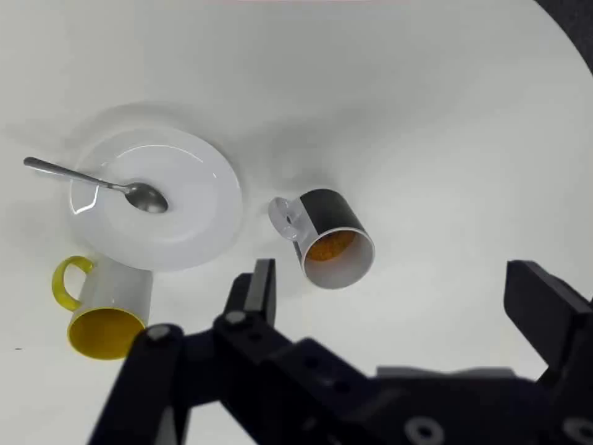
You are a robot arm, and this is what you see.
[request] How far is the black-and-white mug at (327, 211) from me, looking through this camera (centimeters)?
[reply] 49.5
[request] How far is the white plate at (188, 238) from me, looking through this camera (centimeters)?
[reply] 54.0
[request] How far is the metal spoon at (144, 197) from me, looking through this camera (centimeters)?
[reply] 49.2
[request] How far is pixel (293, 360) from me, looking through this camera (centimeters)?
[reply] 9.1
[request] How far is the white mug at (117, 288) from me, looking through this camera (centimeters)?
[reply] 48.8
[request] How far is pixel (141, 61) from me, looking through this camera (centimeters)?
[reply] 42.6
